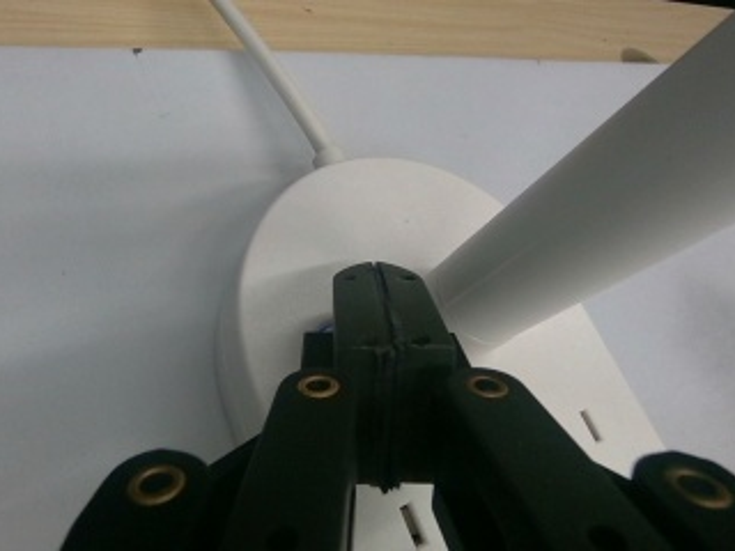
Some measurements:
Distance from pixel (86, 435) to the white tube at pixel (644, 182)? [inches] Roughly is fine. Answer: roughly 5 in
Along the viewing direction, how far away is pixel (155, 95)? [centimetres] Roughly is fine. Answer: The depth is 16 cm.
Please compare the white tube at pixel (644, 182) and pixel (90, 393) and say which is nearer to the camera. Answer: That's the white tube at pixel (644, 182).
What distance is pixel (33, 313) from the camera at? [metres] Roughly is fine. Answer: It's about 0.11 m away.
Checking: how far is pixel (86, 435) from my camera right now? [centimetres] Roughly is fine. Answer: Roughly 11 cm.
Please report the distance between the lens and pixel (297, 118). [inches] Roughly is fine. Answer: The depth is 6 in.
